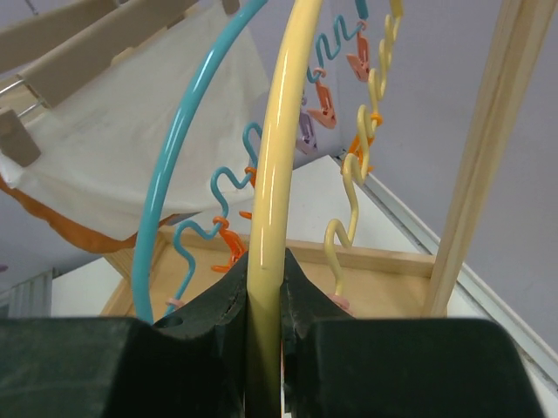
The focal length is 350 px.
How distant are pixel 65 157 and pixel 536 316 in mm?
625

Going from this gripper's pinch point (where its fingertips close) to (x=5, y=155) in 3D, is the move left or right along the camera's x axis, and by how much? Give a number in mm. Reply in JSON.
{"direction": "left", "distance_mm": 178}

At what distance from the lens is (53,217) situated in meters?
0.35

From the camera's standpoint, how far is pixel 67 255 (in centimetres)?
76.2

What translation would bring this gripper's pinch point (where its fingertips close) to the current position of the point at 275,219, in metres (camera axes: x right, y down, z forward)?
(0.004, -0.017, -0.046)

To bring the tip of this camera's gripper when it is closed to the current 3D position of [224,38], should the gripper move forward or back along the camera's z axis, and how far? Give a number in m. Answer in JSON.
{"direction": "forward", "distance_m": 0.058}

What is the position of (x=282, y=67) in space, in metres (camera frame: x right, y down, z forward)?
(0.000, -0.048, 0.115)

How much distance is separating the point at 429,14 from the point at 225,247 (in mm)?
516

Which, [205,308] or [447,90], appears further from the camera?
[447,90]

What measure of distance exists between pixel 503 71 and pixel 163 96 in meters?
0.27

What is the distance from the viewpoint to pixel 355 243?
675 mm

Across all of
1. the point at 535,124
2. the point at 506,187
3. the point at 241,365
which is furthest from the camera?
the point at 506,187

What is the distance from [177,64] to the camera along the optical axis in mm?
324

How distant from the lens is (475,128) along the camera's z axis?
0.24 meters

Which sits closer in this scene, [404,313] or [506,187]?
[506,187]

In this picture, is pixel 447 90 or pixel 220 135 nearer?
pixel 220 135

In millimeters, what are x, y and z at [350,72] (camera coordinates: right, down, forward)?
(142, -285, 704)

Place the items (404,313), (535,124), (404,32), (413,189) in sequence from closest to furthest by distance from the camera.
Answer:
(535,124)
(404,32)
(404,313)
(413,189)

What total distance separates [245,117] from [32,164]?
223 millimetres

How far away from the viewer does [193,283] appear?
26.43 inches

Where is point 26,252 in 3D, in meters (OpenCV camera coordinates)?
(-0.534, 0.087, 0.716)

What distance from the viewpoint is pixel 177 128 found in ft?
0.62

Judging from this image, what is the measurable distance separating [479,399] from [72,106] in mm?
304

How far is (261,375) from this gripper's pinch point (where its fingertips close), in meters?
0.06

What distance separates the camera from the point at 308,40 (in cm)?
11.7

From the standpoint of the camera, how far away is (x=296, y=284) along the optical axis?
10.0 centimetres

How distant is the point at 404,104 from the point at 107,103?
473mm
